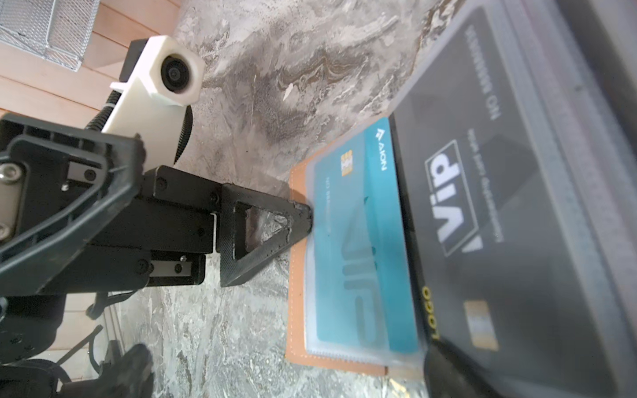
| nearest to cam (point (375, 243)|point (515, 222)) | point (515, 222) |
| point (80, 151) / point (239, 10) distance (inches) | 11.5 |
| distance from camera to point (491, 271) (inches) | 3.3 |
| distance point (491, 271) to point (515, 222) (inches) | 0.5 |
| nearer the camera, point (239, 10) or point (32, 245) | point (32, 245) |
